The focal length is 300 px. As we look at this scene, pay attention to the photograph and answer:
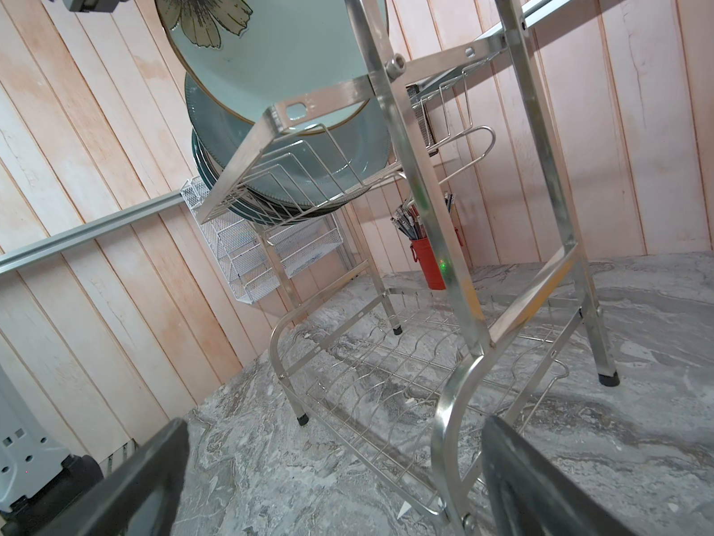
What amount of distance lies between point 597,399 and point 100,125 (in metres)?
0.97

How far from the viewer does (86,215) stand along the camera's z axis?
0.61 meters

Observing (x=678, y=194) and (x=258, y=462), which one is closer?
(x=258, y=462)

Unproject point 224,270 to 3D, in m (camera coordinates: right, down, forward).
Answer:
(-0.344, 0.006, 0.746)

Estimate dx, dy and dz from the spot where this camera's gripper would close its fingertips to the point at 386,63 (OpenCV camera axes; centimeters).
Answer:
(2.4, -15.0, 6.4)

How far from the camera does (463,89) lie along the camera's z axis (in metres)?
0.59

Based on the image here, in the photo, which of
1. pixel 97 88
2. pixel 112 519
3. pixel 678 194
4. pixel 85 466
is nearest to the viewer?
pixel 112 519

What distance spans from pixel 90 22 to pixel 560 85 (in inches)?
38.25

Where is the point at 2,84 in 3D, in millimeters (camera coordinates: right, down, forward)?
(-707, -345, 533)

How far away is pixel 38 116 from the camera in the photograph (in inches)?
22.19

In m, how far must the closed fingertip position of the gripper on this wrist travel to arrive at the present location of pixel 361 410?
0.37

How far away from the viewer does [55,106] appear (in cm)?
58.1

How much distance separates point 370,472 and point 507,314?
236 mm

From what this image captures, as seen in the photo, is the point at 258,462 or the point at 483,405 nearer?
the point at 483,405

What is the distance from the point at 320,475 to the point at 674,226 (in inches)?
23.57

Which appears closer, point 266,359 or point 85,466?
point 85,466

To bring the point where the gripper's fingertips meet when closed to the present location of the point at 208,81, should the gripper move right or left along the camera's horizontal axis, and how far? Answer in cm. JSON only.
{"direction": "left", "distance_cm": 11.1}

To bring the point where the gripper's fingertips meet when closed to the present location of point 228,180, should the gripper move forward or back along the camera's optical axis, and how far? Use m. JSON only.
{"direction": "forward", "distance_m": 0.120}

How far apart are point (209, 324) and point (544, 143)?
2.571 feet

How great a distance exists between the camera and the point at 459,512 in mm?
192

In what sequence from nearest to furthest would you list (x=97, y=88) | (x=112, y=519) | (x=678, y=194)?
(x=112, y=519)
(x=678, y=194)
(x=97, y=88)

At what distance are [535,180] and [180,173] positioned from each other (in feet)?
2.62

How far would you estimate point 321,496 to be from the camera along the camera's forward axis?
34.3cm

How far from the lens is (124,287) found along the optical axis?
0.66 meters

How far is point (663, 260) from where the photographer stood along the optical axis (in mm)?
464

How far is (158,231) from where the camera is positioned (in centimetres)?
69.9

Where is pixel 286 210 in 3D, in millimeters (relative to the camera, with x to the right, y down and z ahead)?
(-75, -56, 303)
